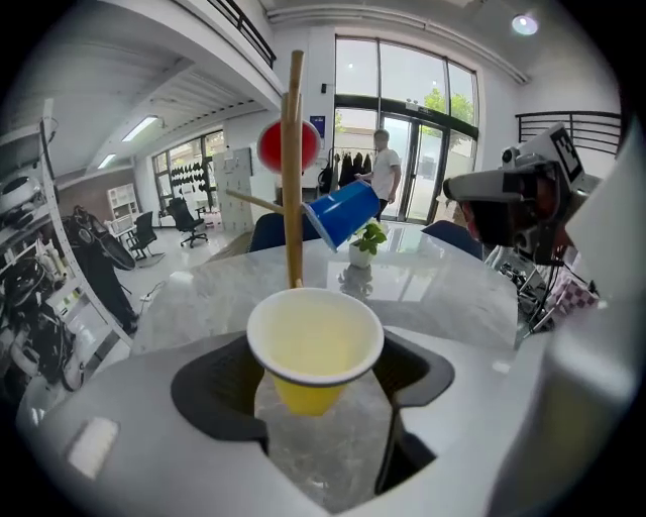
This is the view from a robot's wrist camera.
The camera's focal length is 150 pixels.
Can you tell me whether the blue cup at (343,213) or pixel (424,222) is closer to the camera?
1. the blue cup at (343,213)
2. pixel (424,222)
1
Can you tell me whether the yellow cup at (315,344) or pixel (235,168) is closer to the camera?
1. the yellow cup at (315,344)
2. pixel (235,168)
1
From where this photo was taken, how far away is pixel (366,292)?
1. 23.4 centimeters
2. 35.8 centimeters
2
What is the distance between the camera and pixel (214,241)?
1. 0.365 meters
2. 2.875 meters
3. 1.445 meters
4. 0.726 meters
2
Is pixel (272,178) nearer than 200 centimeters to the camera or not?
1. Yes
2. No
2
